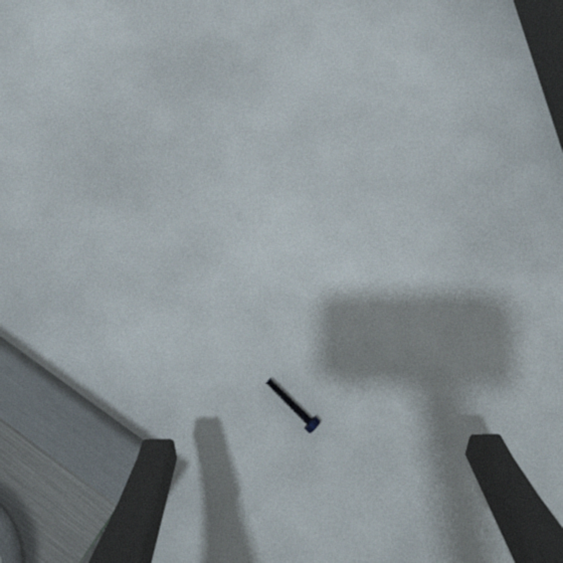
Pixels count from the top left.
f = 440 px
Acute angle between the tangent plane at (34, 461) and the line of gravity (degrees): 90°
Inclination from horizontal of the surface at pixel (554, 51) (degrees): 90°
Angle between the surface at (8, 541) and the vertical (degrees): 0°
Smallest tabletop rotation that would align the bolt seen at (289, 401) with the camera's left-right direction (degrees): 44°
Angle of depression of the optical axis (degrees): 83°
